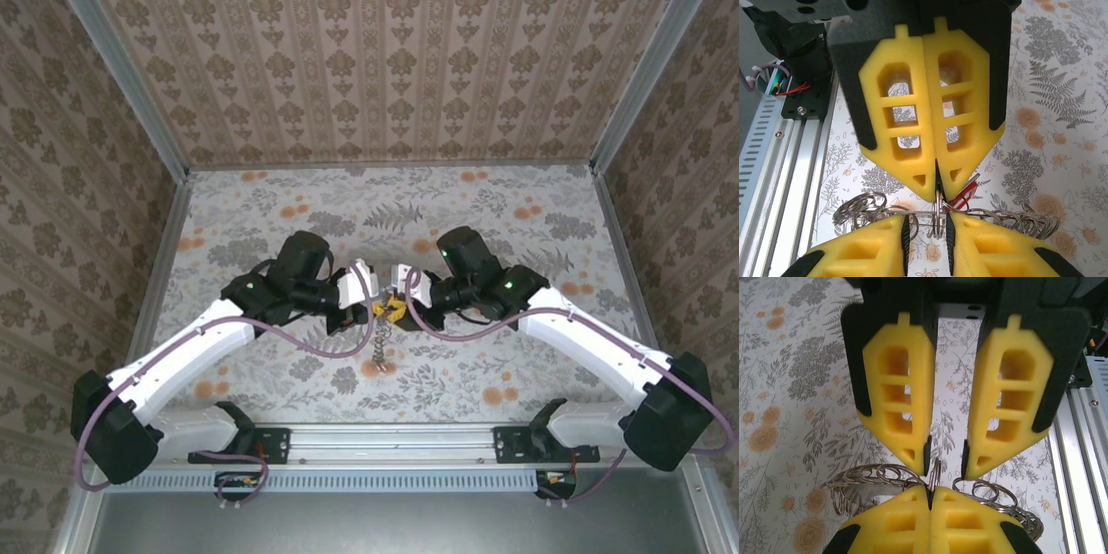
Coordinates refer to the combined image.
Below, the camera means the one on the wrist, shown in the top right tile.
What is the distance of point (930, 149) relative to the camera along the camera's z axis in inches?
3.14

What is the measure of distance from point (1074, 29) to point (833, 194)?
0.569m

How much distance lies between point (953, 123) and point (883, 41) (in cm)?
3.4

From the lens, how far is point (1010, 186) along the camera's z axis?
1.021ft

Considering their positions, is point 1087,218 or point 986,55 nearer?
point 986,55

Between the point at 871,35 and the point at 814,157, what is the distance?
31.9cm

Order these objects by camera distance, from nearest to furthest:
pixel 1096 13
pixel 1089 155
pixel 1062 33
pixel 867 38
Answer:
pixel 867 38 → pixel 1089 155 → pixel 1062 33 → pixel 1096 13

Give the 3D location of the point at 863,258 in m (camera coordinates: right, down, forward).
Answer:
(-0.020, 0.039, 0.072)

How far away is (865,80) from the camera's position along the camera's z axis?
0.067 meters

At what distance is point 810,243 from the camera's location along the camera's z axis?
0.278 m

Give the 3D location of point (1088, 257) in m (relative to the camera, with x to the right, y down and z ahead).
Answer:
(0.196, 0.143, 0.268)

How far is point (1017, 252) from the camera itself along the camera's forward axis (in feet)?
0.199

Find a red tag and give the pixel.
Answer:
(963, 199)

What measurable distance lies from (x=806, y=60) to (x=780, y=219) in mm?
237

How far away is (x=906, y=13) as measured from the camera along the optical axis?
6.1cm

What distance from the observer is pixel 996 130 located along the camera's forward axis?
8.0 cm

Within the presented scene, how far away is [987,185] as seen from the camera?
0.312 meters

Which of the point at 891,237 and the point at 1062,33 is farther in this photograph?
the point at 1062,33
